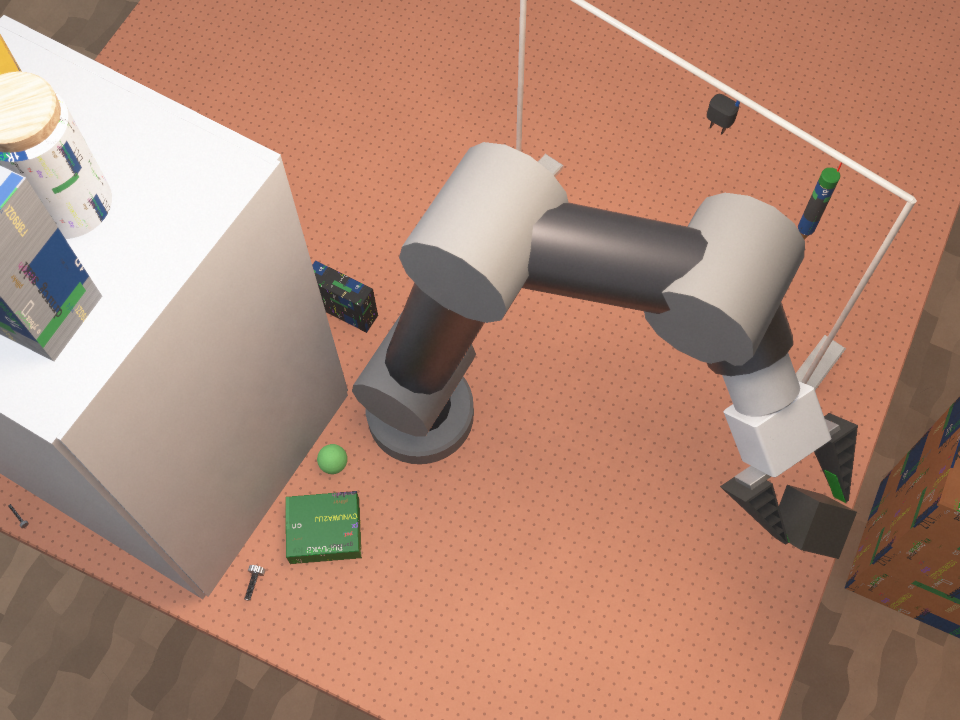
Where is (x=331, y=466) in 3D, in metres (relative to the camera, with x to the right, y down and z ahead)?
(-0.171, 0.122, 1.326)

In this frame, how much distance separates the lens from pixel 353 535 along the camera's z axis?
129.0 centimetres

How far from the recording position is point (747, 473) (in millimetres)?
1012

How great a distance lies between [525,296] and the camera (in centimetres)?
145.0

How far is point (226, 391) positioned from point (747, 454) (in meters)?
0.478

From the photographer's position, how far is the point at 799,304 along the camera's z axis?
4.727ft

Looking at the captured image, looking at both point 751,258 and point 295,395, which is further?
point 295,395

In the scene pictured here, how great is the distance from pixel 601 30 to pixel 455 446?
26.13 inches

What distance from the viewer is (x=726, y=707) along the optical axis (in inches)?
48.66

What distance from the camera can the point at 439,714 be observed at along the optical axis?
123.6cm

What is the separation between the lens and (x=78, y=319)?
884mm

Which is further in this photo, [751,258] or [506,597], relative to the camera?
[506,597]

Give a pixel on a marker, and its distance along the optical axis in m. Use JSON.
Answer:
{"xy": [818, 201], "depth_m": 1.072}

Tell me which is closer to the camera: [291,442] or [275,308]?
[275,308]

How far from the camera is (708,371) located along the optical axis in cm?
140.3

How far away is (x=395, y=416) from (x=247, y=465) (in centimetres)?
16.6

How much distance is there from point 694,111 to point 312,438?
684mm

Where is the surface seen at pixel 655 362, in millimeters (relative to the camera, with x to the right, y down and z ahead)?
(214, 3, 1409)

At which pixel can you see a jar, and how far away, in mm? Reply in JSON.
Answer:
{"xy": [51, 154], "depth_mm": 831}
